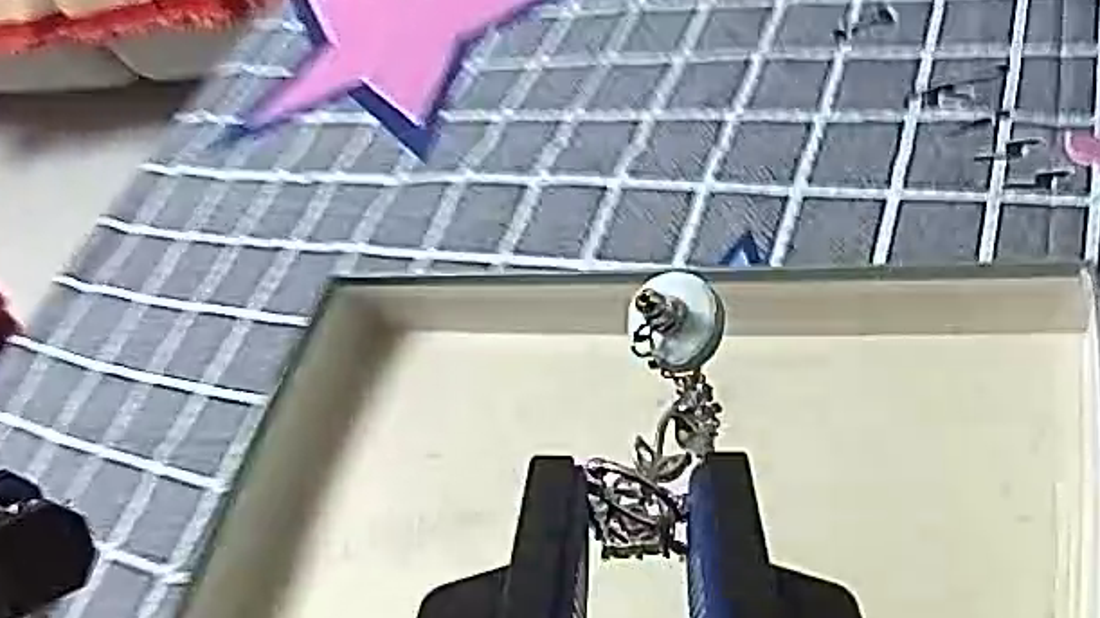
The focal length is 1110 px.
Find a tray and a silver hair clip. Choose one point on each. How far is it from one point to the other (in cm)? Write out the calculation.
Tray: at (922, 418), depth ≈ 34.6 cm
Silver hair clip: at (672, 314), depth ≈ 13.8 cm
Difference across the image ≈ 10.4 cm
Depth difference = 34.6 − 13.8 = 20.8 cm
Distance = √(difference across the image² + depth difference²) = √(10.4² + 20.8²) = 23.3 cm
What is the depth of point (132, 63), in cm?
153.4
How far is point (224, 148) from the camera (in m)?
0.591
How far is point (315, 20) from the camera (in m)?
0.659
